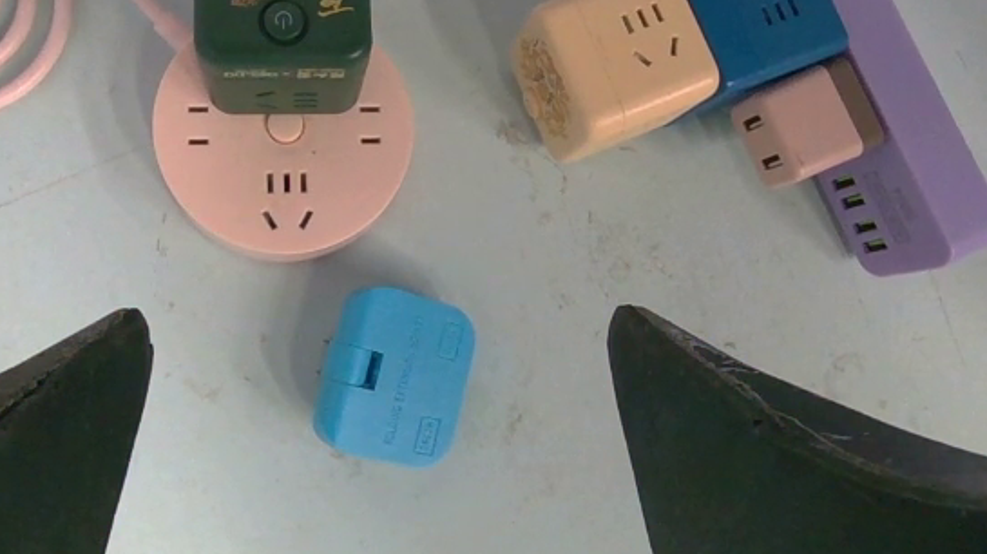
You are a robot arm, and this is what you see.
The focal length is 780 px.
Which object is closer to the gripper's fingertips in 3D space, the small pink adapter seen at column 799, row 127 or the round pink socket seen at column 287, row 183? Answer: the round pink socket
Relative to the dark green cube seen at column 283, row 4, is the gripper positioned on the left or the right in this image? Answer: right
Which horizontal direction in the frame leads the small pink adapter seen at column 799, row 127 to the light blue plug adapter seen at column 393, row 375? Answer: left
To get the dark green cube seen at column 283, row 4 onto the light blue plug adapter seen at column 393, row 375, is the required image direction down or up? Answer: down
